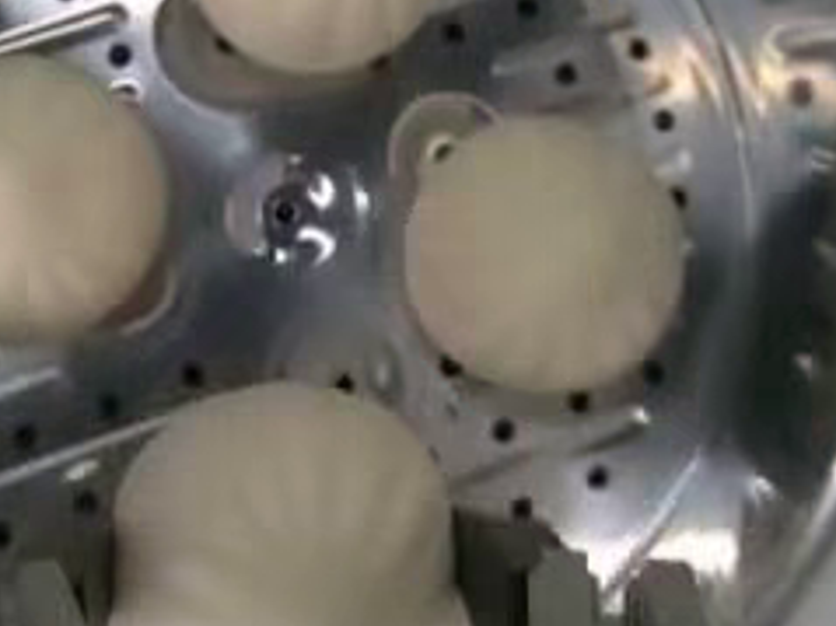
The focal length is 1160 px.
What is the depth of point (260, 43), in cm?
30.9
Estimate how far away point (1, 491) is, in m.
0.316
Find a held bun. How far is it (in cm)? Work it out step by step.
Pixel: (285, 519)
Edges: (117, 517), (450, 510)
Size in pixels = √((450 - 117)² + (517 - 510)²) = 333 px
Physical size ≈ 6.9 cm
Depth = focal length × physical size / size in pixels = 1160 × 6.9 / 333 = 24.0 cm
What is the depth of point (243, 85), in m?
0.330
